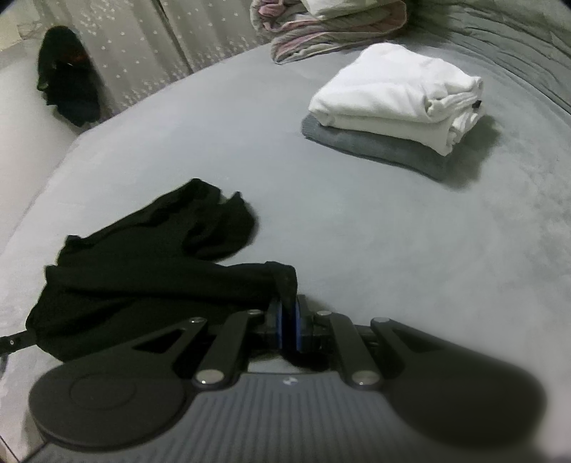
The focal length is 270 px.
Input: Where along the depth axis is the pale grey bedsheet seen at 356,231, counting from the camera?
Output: approx. 22.2 cm
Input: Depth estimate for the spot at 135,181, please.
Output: approx. 44.1 cm
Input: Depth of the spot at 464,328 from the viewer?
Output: approx. 14.2 cm
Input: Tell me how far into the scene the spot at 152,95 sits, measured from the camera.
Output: approx. 114.3 cm
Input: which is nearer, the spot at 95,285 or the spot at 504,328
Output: the spot at 504,328
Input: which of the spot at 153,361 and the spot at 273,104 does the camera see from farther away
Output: the spot at 273,104
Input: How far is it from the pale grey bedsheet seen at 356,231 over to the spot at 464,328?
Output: approx. 11.9 cm
